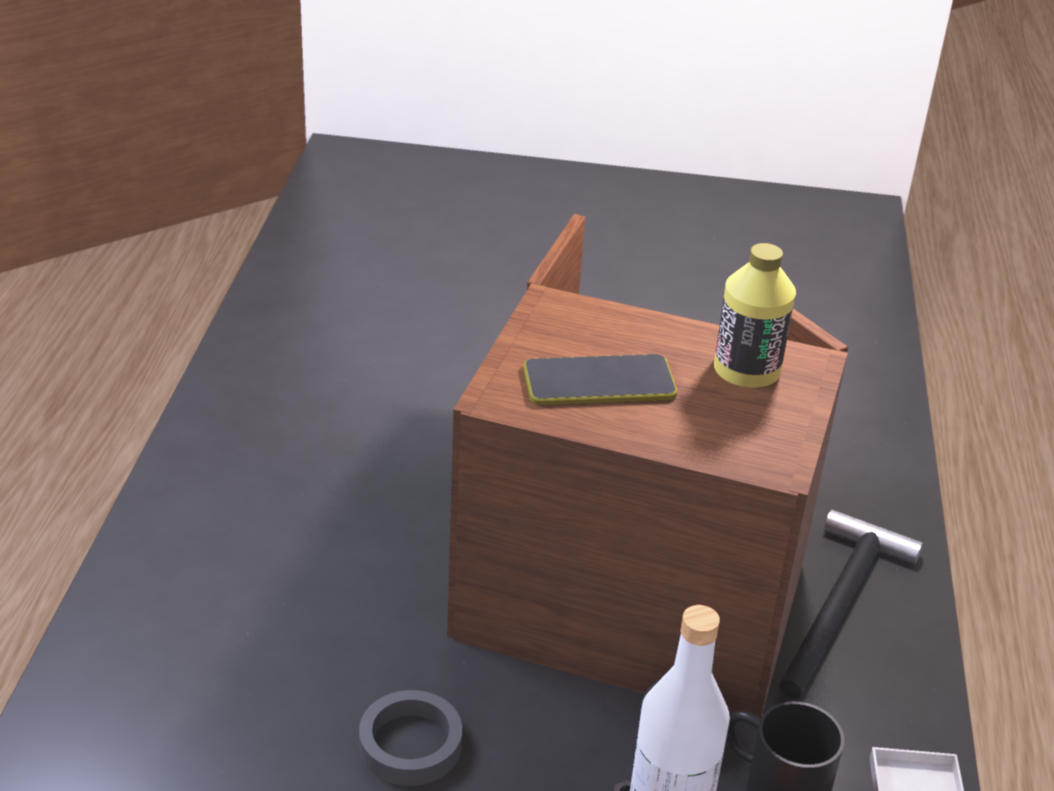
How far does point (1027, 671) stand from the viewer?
2759 millimetres

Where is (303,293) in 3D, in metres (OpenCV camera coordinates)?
(-0.315, -0.144, 2.168)

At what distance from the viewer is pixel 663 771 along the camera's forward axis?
4.354 ft

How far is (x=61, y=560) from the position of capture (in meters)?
2.863

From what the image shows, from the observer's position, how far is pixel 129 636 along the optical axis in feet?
5.328

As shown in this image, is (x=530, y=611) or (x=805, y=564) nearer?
(x=530, y=611)

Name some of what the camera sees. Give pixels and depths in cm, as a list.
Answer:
- phone [599,380]: 150.2 cm
- hammer [843,591]: 169.9 cm

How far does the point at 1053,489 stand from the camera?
3.178 meters

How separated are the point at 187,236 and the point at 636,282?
6.147 ft

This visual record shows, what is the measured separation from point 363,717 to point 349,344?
68.1cm

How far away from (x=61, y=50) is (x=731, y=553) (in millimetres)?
2505

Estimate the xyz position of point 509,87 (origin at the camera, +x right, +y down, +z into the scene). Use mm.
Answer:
(-27, -493, 2463)

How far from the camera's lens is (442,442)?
191.4cm

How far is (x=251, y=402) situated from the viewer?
1959mm

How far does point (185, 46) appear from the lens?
11.827ft

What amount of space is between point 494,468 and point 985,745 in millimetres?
1486

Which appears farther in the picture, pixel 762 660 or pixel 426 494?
pixel 426 494

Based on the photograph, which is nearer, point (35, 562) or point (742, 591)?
point (742, 591)
